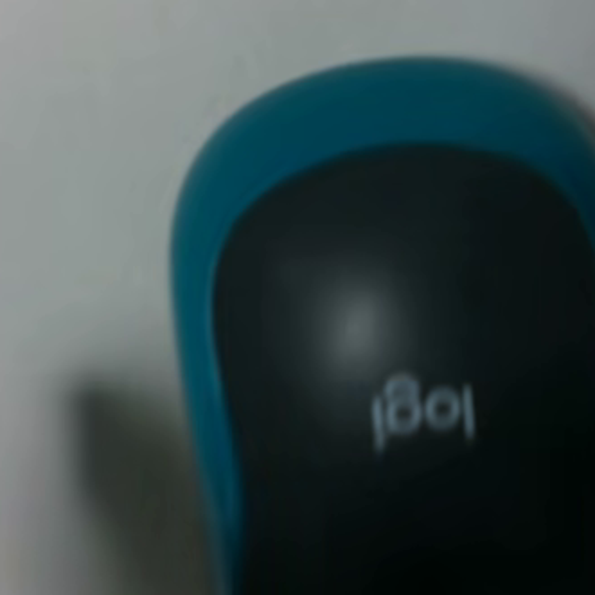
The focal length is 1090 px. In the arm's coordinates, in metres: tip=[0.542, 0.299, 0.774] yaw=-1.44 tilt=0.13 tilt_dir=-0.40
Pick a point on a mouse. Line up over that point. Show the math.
Mouse: pixel (405, 283)
Where the gripper would land: (387, 509)
Error right in the image ≈ 0.002 m
Error up in the image ≈ 0.028 m
Image right, in the arm's axes = (cos(yaw), sin(yaw)) = (cos(-1.44), sin(-1.44)) = (0.130, -0.991)
Image up, in the arm's axes = (-sin(yaw), cos(yaw)) = (0.991, 0.130)
Move = error right × image right + error up × image up = 0.002 × (0.130, -0.991) + 0.028 × (0.991, 0.130) = (0.028, 0.002) m
New position = tip + move = (0.542, 0.299) + (0.028, 0.002) = (0.570, 0.301) m
Distance to move = √(0.028² + 0.002²) = 0.028 m
Lined up before moving (within 0.02 m)? 0.028 ≥ 0.02, so no
